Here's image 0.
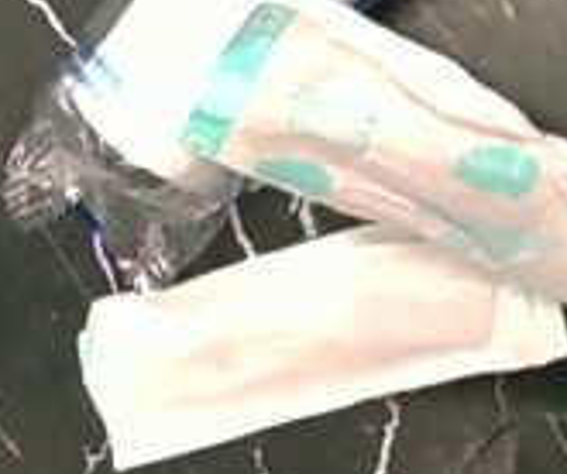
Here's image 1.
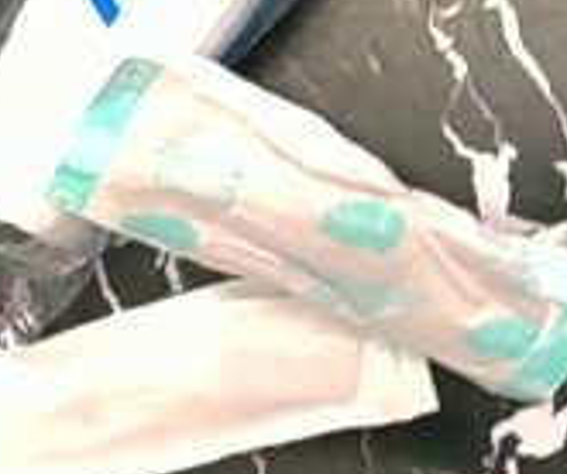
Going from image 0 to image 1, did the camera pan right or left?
Right.
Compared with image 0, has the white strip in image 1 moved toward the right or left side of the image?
Left.
